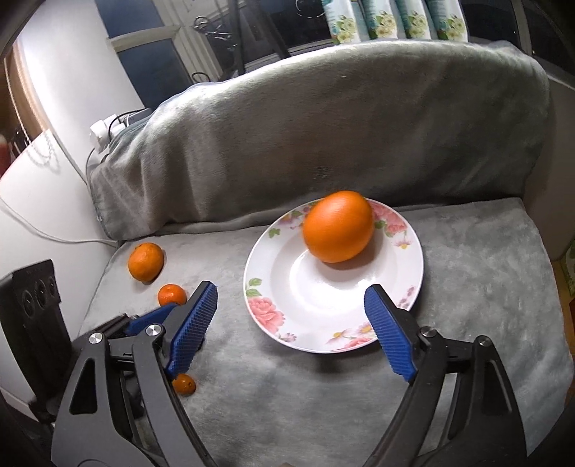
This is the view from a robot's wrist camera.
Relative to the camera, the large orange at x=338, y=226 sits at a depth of 19.3cm.
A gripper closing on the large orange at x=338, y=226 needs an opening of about 7.0cm.
